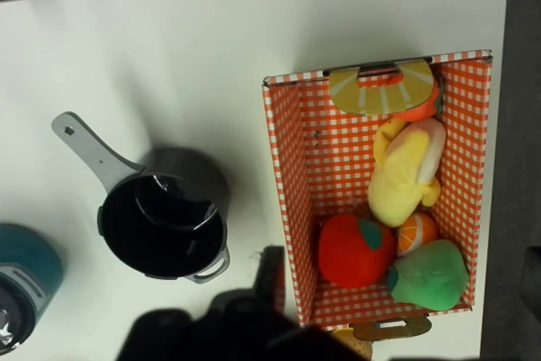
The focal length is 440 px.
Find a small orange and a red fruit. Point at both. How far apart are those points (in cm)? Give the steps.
Small orange: at (416, 232), depth: about 46.9 cm
Red fruit: at (356, 251), depth: about 43.8 cm
Difference across the image: about 6.9 cm
Depth difference = 46.9 - 43.8 = 3.1 cm
Distance = sqrt(difference across the image^2 + depth difference^2) = sqrt(6.9^2 + 3.1^2) = 7.6 cm
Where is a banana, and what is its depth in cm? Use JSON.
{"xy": [401, 176], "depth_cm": 41.5}
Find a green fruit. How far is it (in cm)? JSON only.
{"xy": [432, 275], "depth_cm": 41.8}
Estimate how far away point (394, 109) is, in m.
0.328
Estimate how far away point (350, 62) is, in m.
0.430
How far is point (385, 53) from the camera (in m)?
0.428
